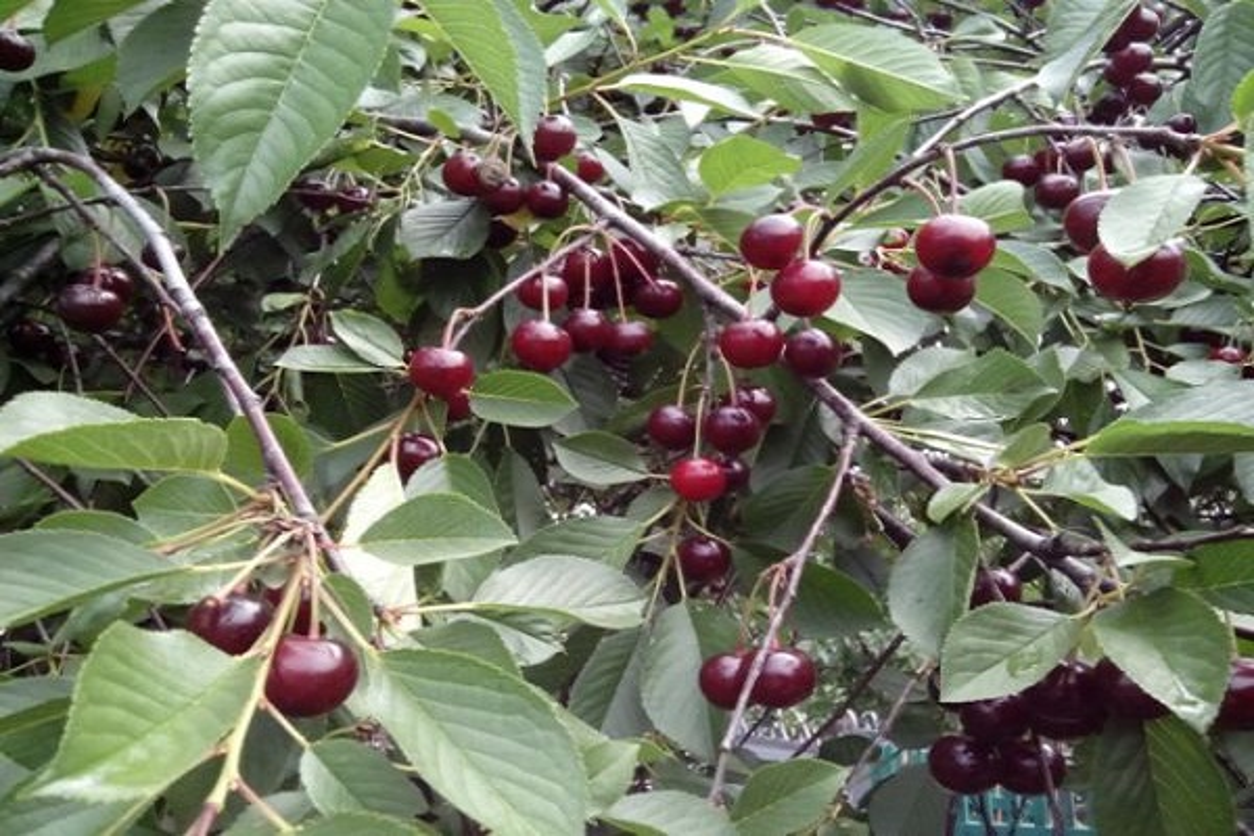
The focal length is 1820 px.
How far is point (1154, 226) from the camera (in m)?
0.475
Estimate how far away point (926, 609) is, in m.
0.509
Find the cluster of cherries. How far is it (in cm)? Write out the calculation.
Location: (293, 655)
Opposite edges: (203, 598), (347, 694)
Span in the image = sqrt((347 - 203)^2 + (694 - 598)^2) = 173 px
Actual span: about 3.6 cm
Depth = focal length * actual span / span in the image = 1820 * 3.6 / 173 = 37.9 cm
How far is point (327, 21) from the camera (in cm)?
40.0
